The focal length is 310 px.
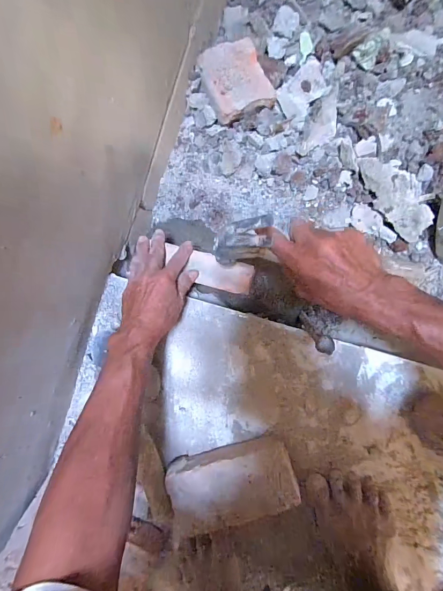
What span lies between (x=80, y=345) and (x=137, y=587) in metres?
0.356

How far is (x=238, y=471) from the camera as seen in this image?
40.6 cm

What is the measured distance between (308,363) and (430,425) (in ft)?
0.600

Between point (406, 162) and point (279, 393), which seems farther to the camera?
point (406, 162)

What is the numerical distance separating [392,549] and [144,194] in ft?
2.065

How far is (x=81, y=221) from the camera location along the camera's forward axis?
1.130ft

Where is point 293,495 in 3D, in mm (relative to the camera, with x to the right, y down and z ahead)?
(95, 265, 403)

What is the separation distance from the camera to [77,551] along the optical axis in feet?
0.758

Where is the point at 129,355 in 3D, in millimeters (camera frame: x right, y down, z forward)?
(-100, 65, 333)

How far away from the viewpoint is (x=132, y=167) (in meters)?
0.418

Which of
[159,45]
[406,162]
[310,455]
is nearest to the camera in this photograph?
[159,45]

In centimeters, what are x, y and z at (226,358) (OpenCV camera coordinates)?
(0.8, 9.3, 45.1)

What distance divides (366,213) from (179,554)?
1.977 feet

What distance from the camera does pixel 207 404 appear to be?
0.456 metres

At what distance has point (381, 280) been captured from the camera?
295 mm

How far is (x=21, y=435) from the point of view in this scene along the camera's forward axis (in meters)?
0.369

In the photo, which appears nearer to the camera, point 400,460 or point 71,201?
point 71,201

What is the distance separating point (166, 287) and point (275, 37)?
46.5 centimetres

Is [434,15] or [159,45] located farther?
[434,15]

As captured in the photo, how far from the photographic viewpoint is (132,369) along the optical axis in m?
0.326

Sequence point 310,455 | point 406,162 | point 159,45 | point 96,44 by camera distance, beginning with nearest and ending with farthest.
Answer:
point 96,44 → point 159,45 → point 310,455 → point 406,162

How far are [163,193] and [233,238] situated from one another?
276 millimetres

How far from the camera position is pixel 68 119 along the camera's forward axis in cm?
28.3
